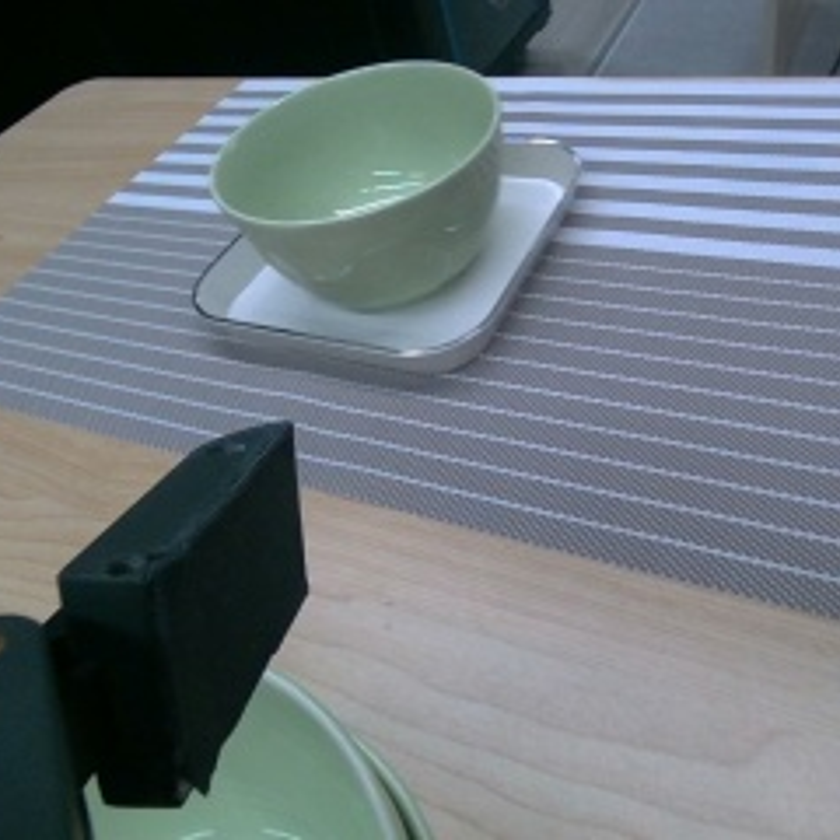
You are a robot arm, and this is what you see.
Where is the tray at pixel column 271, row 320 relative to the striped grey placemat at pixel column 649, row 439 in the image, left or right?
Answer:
left
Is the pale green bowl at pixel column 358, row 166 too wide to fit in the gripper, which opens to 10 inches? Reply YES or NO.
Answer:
NO
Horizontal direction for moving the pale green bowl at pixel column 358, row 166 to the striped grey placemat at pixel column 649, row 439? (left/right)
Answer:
right
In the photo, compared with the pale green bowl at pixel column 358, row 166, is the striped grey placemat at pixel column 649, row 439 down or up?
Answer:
down
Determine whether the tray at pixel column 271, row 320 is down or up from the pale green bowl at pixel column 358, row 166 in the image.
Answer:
down
